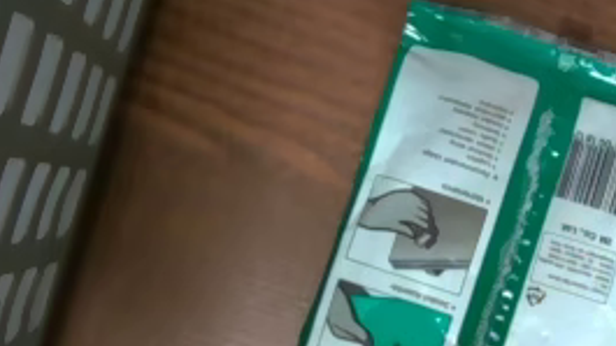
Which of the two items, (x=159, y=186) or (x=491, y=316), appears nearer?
(x=491, y=316)

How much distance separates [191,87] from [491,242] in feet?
0.487

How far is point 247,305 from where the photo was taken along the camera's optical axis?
1.119ft

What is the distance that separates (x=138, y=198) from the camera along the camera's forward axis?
1.147ft

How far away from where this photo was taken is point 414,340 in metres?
0.314

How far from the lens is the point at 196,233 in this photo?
13.62 inches

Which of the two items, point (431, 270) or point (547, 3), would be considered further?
point (547, 3)

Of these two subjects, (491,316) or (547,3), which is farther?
(547,3)

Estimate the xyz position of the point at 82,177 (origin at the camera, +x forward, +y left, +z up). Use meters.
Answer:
(0.302, 0.082, -0.003)

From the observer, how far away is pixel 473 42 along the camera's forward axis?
32.8 cm

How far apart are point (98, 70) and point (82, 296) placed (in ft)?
0.375

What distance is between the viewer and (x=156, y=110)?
352 millimetres

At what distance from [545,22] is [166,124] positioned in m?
0.176

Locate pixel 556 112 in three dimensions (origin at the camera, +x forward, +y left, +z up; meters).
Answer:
(0.317, -0.108, 0.027)

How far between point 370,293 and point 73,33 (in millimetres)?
152

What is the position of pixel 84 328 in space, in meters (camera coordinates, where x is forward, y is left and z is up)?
(0.347, 0.095, -0.069)

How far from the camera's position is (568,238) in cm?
30.9

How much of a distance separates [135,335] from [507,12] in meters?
0.219

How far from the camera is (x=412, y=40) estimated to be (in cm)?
33.4

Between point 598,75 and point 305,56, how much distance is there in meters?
0.130

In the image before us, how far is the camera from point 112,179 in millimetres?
351
